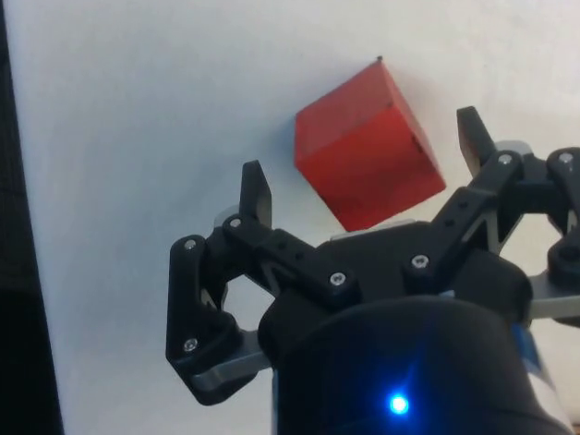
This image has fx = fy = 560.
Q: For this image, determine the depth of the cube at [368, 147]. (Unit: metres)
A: 0.230
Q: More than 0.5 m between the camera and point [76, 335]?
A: Nope.
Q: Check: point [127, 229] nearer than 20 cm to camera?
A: Nope.
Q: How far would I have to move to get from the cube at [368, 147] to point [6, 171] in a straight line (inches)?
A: 45.5
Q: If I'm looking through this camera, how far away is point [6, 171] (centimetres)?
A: 119.7
